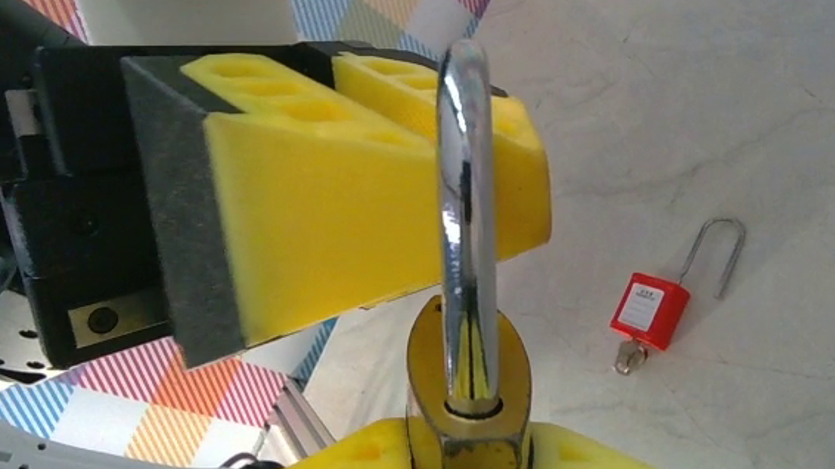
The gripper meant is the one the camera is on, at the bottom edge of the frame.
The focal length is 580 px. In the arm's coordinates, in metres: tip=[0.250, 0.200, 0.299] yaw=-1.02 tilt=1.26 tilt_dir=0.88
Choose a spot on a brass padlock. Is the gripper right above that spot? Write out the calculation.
Brass padlock: pixel (469, 400)
Where the gripper would land: below the picture
Gap right in the picture ≈ 0.019 m
Gap up in the picture ≈ -0.001 m
Picture right, in the arm's axes = (cos(yaw), sin(yaw)) = (cos(-1.02), sin(-1.02)) = (0.523, -0.852)
Picture up, in the arm's axes = (-sin(yaw), cos(yaw)) = (0.852, 0.523)
Move = gap right × picture right + gap up × picture up = 0.019 × (0.523, -0.852) + (-0.001) × (0.852, 0.523) = (0.009, -0.017) m
Target = tip + move = (0.250, 0.200) + (0.009, -0.017) = (0.259, 0.183) m
Length of the move = √(0.009² + (-0.017)²) = 0.019 m
Lined up (within 0.02 m)? 0.019 < 0.02, so yes
